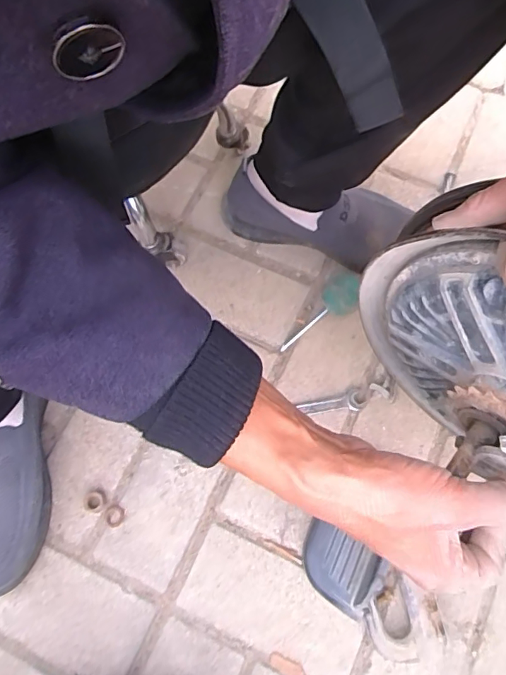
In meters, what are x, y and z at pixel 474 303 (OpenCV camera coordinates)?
(0.134, -0.021, 0.297)

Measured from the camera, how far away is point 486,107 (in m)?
0.72

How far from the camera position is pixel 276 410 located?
0.882 feet

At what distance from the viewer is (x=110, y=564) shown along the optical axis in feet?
1.69

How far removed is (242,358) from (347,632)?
14.88 inches

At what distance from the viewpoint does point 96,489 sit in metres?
0.53

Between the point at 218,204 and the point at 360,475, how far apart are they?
49.1 cm

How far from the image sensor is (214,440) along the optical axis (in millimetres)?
247

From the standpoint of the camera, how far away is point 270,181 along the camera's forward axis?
548 millimetres

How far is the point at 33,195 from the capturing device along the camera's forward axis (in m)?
0.22

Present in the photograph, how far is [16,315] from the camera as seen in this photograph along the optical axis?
0.23 metres

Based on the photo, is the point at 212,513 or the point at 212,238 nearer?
the point at 212,513

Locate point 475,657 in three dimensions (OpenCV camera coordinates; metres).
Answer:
(0.223, 0.321, 0.493)

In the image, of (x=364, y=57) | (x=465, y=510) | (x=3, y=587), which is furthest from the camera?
(x=3, y=587)

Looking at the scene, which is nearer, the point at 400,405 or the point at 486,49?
the point at 486,49

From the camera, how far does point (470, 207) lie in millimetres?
268

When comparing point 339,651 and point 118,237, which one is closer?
point 118,237

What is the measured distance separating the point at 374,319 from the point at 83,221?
26.7 cm

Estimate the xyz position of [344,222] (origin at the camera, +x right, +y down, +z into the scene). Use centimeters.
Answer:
(10.5, -13.3, 56.6)

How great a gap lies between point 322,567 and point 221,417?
324 millimetres

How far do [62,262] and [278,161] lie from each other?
12.16 inches

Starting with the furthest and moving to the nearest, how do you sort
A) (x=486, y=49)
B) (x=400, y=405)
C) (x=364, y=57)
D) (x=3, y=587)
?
(x=400, y=405), (x=3, y=587), (x=486, y=49), (x=364, y=57)

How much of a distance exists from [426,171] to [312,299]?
9.93 inches
